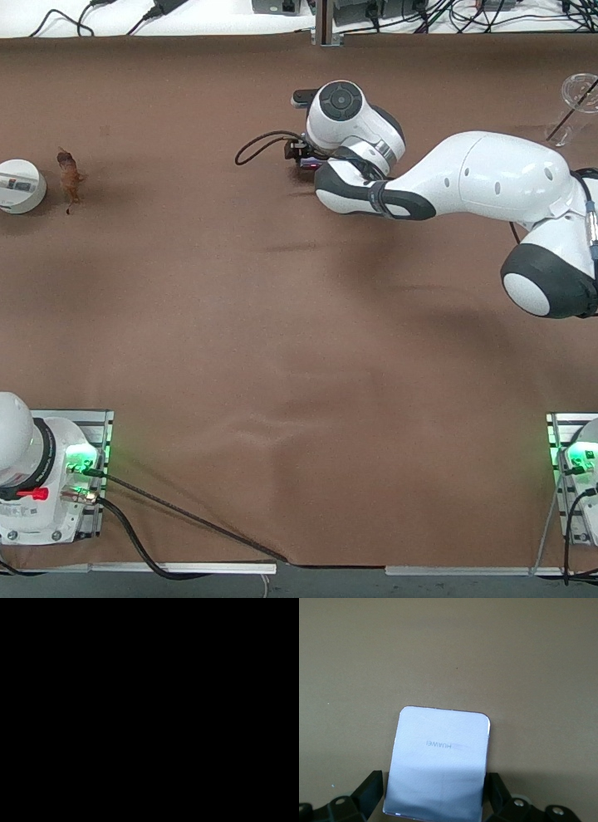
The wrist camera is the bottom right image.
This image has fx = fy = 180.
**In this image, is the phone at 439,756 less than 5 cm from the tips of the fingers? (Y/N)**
Y.

